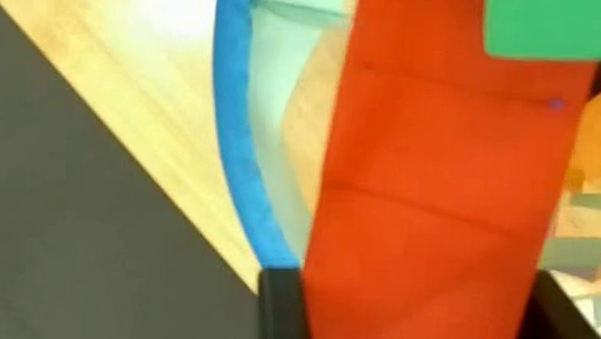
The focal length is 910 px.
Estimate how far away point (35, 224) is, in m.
2.11
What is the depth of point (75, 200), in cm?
203.8
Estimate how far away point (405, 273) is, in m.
0.15
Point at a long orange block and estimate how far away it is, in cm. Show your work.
Location: (452, 131)
Endpoints: (331, 132), (564, 175)
Apparent size = sqrt((564 - 331)^2 + (175 - 132)^2) = 237 px
Physical size ≈ 3.6 cm
Distance = focal length * physical size / apparent size = 910 * 3.6 / 237 = 13.8 cm
